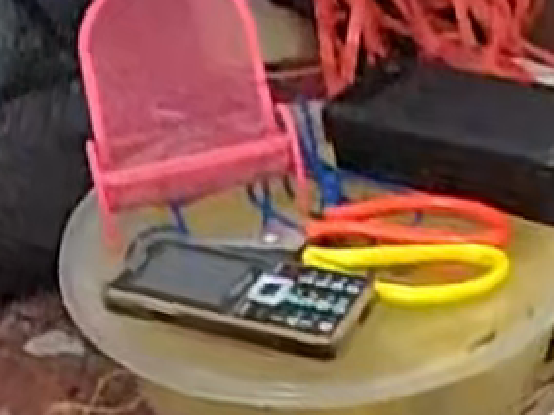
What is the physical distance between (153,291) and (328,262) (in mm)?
90

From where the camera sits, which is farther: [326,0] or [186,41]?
[326,0]

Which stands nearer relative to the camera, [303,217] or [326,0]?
[303,217]

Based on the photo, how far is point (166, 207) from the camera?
2.451 ft

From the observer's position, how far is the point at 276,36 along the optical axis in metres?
0.96

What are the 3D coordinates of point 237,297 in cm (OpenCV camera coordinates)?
(-1.9, 4.3, 64.4)

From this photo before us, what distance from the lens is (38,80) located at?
31.63 inches

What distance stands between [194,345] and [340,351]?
0.229 feet

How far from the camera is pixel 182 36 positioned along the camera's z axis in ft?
2.62

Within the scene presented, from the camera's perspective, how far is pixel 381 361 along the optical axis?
626 millimetres

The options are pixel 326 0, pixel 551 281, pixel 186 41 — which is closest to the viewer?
pixel 551 281

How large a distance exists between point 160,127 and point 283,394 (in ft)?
0.82

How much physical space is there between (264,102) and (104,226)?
0.407 ft

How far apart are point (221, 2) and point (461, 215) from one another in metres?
0.20

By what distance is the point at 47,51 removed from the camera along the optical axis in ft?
2.67

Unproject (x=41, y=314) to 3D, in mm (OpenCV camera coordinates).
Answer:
(-141, 64, 807)

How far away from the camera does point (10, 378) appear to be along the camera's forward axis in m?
0.80

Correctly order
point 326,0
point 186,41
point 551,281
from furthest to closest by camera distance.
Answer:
point 326,0, point 186,41, point 551,281

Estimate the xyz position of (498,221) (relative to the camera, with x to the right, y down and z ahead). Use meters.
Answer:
(0.114, 0.007, 0.691)

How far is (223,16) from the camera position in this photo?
79.1 cm

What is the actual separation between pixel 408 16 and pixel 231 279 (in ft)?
1.12

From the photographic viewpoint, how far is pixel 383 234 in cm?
69.8
